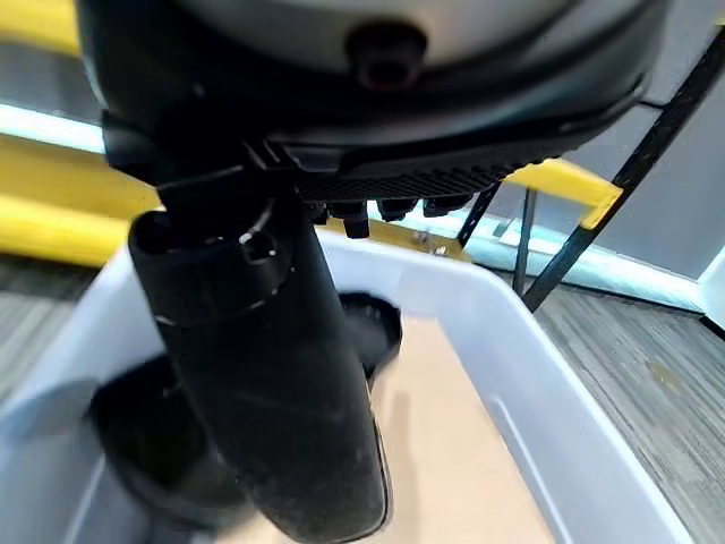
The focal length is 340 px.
**Give the depth of the spot at pixel x=205, y=368 relative to the camera. Answer in a sentence.**
The distance from the camera to the spot at pixel x=205, y=368 is 0.062 metres.

**What's the distance from my viewpoint to the spot at pixel x=407, y=187? Answer in a sentence.**
In camera coordinates, the spot at pixel x=407, y=187 has a depth of 0.069 metres.

**Which is closest to the camera between the spot at pixel x=120, y=73 and the spot at pixel x=365, y=484? Answer in a sentence.**
Checking the spot at pixel x=120, y=73 against the spot at pixel x=365, y=484, the one with less depth is the spot at pixel x=120, y=73.

